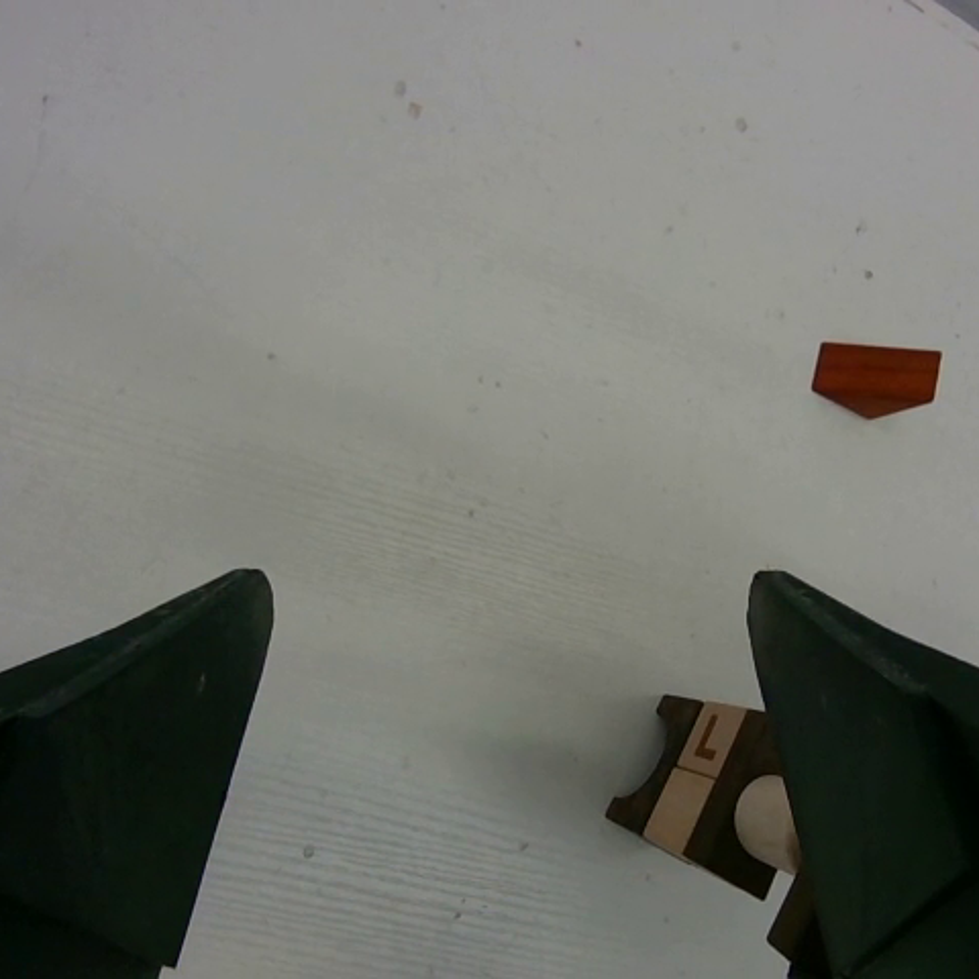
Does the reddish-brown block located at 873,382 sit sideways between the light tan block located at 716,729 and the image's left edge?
no
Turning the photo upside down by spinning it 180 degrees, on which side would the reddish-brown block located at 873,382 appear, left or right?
left
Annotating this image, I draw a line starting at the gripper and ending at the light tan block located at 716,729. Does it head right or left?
right
